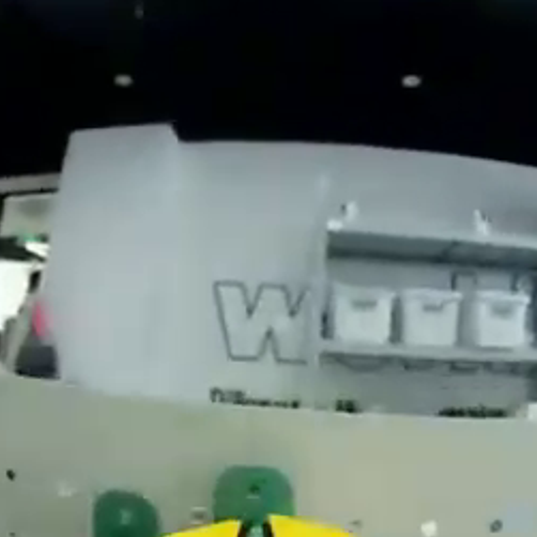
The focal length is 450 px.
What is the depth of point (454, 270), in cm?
256.9
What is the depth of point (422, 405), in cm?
237.1
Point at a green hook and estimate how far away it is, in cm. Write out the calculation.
Pixel: (253, 497)
Endpoints: (212, 498), (294, 498)
Span in the image = 294 − 212 = 82 px
Actual span ≈ 2.5 cm
Distance from the camera = focal length × actual span ÷ span in the image = 450 × 2.5 ÷ 82 = 13.7 cm
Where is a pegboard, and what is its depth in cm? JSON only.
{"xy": [525, 529], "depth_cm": 12.7}
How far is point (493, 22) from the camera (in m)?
1.72
